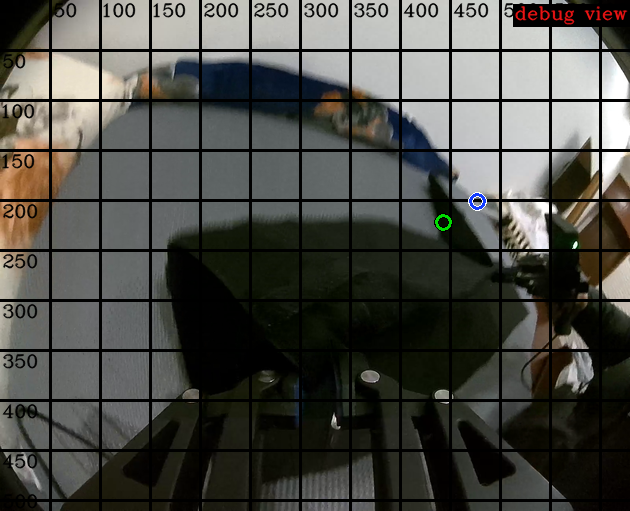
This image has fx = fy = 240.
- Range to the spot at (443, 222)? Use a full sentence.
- Along the camera's viewing axis, the spot at (443, 222) is 19.9 in out.
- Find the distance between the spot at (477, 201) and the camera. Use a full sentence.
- The distance from the camera to the spot at (477, 201) comes out to 41.2 in.
